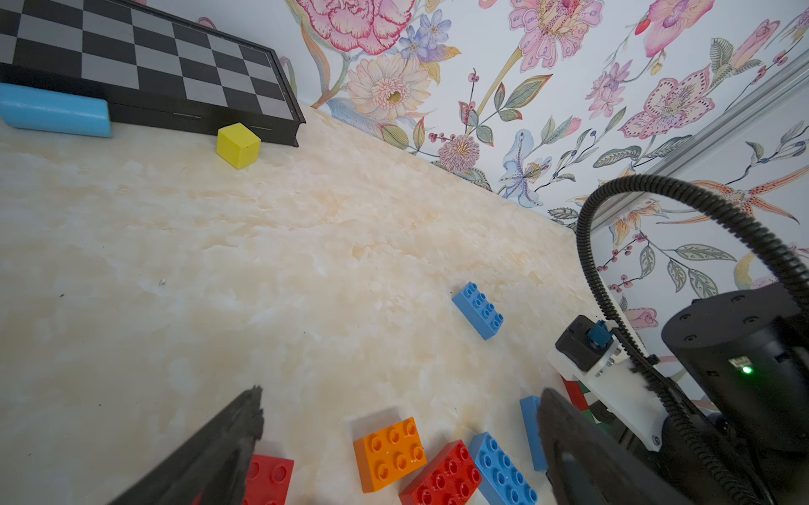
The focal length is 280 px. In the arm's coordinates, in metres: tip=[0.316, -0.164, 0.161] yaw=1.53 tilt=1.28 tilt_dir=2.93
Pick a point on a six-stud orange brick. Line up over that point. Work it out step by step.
Six-stud orange brick: pixel (390, 450)
Where the gripper would land: (296, 466)
Gap right in the image ≈ 0.065 m
Gap up in the image ≈ 0.014 m
Image right, in the arm's axes = (cos(yaw), sin(yaw)) = (cos(1.53), sin(1.53)) = (0.041, 0.999)
Image up, in the arm's axes = (-sin(yaw), cos(yaw)) = (-0.999, 0.041)
Move = gap right * image right + gap up * image up = 0.065 * (0.041, 0.999) + 0.014 * (-0.999, 0.041) = (-0.011, 0.066) m
New position = tip + move = (0.316, -0.164) + (-0.011, 0.066) = (0.305, -0.098) m
Length of the move = sqrt((-0.011)^2 + 0.066^2) = 0.067 m
Lined up to begin with (within 0.02 m)? 0.067 >= 0.02, so no
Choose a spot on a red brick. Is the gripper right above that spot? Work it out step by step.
Red brick: pixel (266, 478)
Where the gripper would land: (296, 466)
Gap right in the image ≈ -0.016 m
Gap up in the image ≈ -0.006 m
Image right, in the arm's axes = (cos(yaw), sin(yaw)) = (cos(1.53), sin(1.53)) = (0.041, 0.999)
Image up, in the arm's axes = (-sin(yaw), cos(yaw)) = (-0.999, 0.041)
Move = gap right * image right + gap up * image up = -0.016 * (0.041, 0.999) + (-0.006) * (-0.999, 0.041) = (0.005, -0.016) m
New position = tip + move = (0.316, -0.164) + (0.005, -0.016) = (0.321, -0.180) m
Length of the move = sqrt(0.005^2 + (-0.016)^2) = 0.017 m
Lined up (within 0.02 m)? 0.017 < 0.02, so yes
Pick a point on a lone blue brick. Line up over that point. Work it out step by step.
Lone blue brick: pixel (477, 310)
Where the gripper would land: (296, 466)
Gap right in the image ≈ 0.182 m
Gap up in the image ≈ 0.160 m
Image right, in the arm's axes = (cos(yaw), sin(yaw)) = (cos(1.53), sin(1.53)) = (0.041, 0.999)
Image up, in the arm's axes = (-sin(yaw), cos(yaw)) = (-0.999, 0.041)
Move = gap right * image right + gap up * image up = 0.182 * (0.041, 0.999) + 0.160 * (-0.999, 0.041) = (-0.152, 0.188) m
New position = tip + move = (0.316, -0.164) + (-0.152, 0.188) = (0.164, 0.024) m
Length of the move = sqrt((-0.152)^2 + 0.188^2) = 0.242 m
Lined up to begin with (within 0.02 m)? 0.242 >= 0.02, so no
